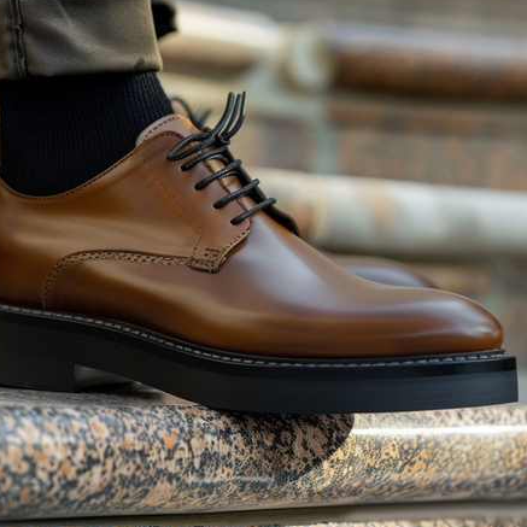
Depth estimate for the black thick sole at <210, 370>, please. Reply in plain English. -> Maybe 0.568 m.
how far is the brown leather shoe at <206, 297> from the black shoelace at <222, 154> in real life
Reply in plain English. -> They're about 0.083 m apart.
